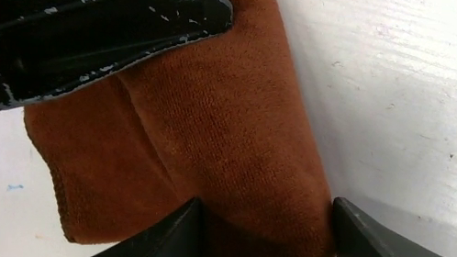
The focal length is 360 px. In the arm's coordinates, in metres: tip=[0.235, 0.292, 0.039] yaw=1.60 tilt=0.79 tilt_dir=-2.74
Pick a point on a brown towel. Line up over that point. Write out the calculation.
Brown towel: pixel (205, 120)
Where the gripper would land: (269, 206)
Offset right in the picture ≈ -0.018 m
Offset up in the picture ≈ 0.035 m
Picture right, in the arm's axes = (cos(yaw), sin(yaw)) = (cos(1.60), sin(1.60)) = (-0.029, 1.000)
Picture up, in the arm's axes = (-sin(yaw), cos(yaw)) = (-1.000, -0.029)
Move = offset right × picture right + offset up × picture up = -0.018 × (-0.029, 1.000) + 0.035 × (-1.000, -0.029) = (-0.034, -0.019) m
Goal = tip + move = (0.235, 0.292) + (-0.034, -0.019) = (0.201, 0.273) m
Distance to move = √((-0.034)² + (-0.019)²) = 0.039 m
Already lined up (within 0.02 m)? 0.039 ≥ 0.02, so no
